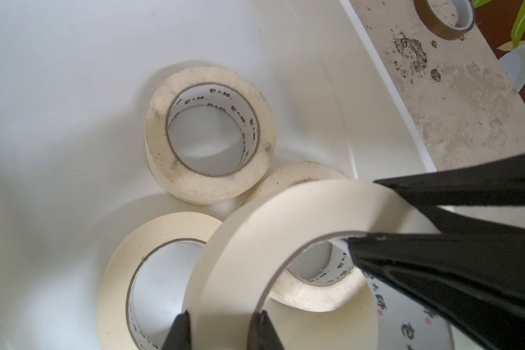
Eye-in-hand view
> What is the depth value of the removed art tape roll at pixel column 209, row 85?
9.6 inches.
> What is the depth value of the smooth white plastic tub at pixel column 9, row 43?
9.6 inches.
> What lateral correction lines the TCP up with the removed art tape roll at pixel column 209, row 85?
Left 0.5 inches.
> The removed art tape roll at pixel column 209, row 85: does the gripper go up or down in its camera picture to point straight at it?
Up.
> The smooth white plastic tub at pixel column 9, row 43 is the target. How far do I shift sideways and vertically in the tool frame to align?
Left 7.4 inches / up 2.9 inches.
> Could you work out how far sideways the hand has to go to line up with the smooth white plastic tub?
Left 7.4 inches.
